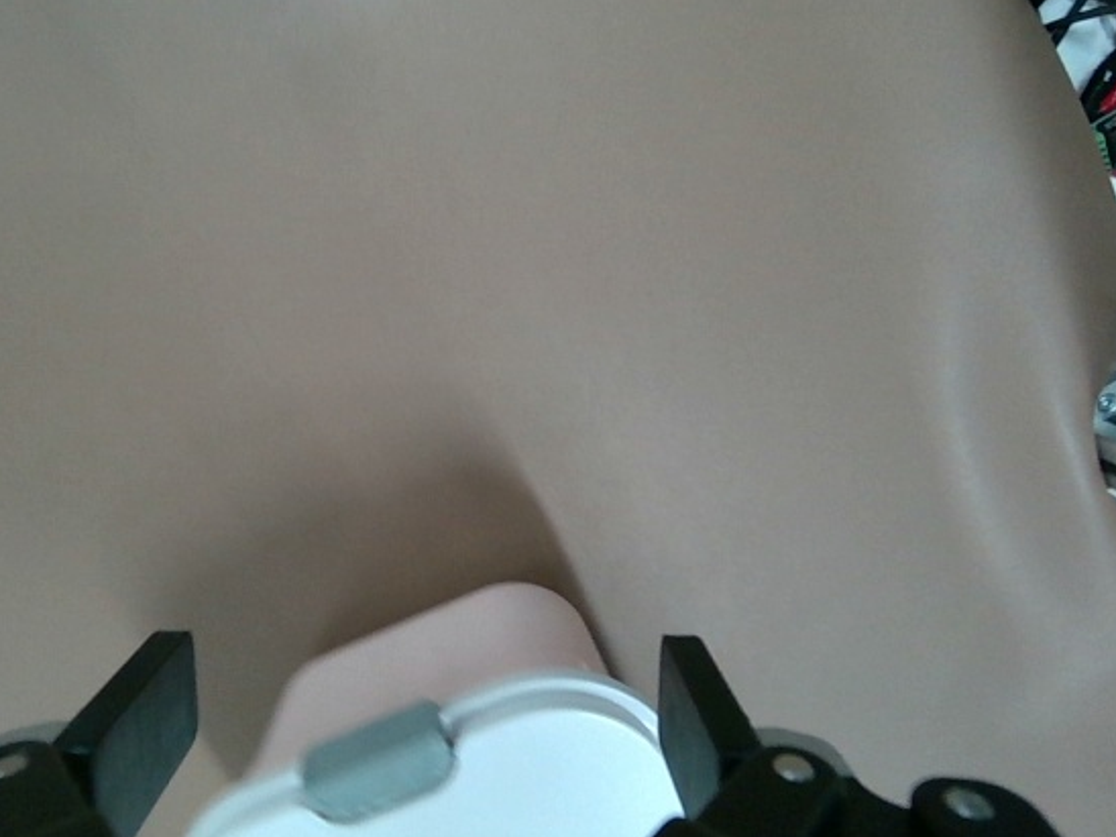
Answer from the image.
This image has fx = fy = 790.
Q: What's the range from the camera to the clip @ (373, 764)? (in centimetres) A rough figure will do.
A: around 32 cm
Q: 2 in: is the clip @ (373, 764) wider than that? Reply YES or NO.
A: NO
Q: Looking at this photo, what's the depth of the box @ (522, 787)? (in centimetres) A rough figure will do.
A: around 33 cm
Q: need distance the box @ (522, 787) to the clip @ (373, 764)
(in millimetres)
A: around 64 mm
